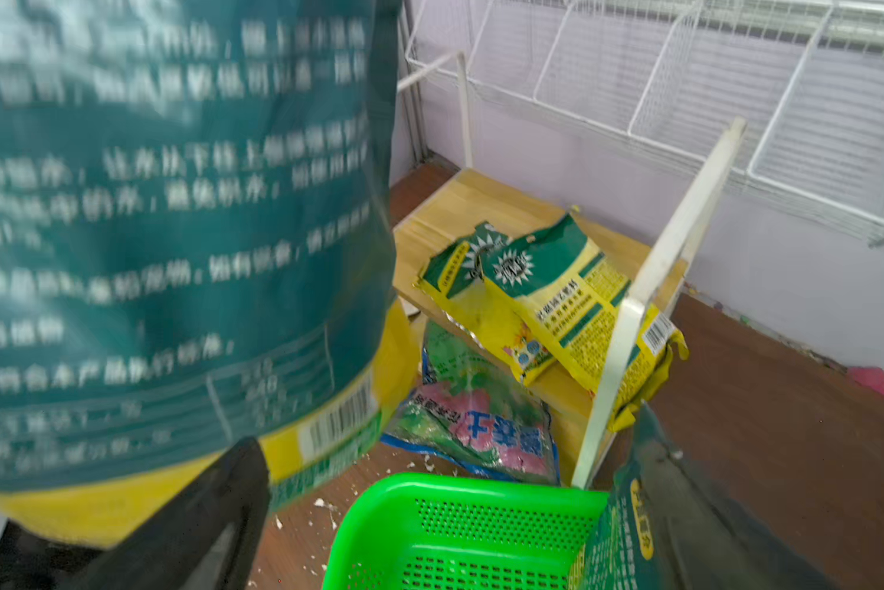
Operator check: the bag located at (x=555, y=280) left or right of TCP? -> right
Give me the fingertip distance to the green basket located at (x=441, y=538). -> roughly 41.9 cm
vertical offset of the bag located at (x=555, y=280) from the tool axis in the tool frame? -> down: 8.8 cm
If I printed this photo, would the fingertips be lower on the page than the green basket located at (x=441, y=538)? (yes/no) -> no
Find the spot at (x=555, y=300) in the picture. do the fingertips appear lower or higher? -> lower
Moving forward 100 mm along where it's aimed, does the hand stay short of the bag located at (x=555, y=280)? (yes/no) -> yes
